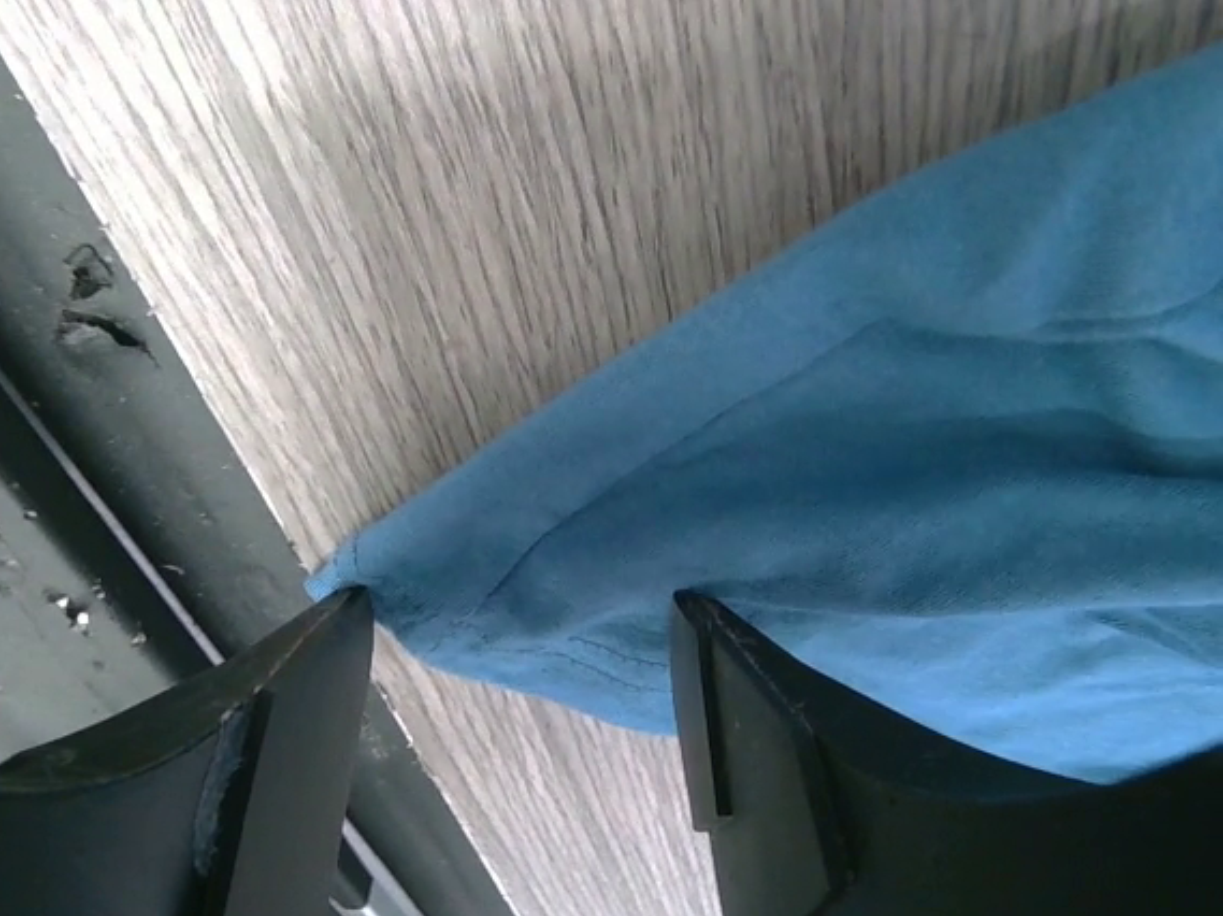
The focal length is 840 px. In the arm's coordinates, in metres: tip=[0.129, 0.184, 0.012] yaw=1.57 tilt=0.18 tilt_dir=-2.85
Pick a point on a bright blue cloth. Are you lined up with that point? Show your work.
Bright blue cloth: pixel (929, 446)
Spot straight below the gripper: (522, 612)
Offset right in the picture: about 0.057 m
Offset up in the picture: about 0.042 m
Picture right, in the arm's axes = (cos(yaw), sin(yaw)) = (cos(1.57), sin(1.57)) = (0.001, 1.000)
Picture up, in the arm's axes = (-sin(yaw), cos(yaw)) = (-1.000, 0.001)
Move = offset right * picture right + offset up * picture up = 0.057 * (0.001, 1.000) + 0.042 * (-1.000, 0.001) = (-0.042, 0.057) m
New position = tip + move = (0.129, 0.184) + (-0.042, 0.057) = (0.087, 0.241) m
Distance to move = sqrt((-0.042)^2 + 0.057^2) = 0.071 m
Lined up (within 0.02 m)? 0.071 >= 0.02, so no
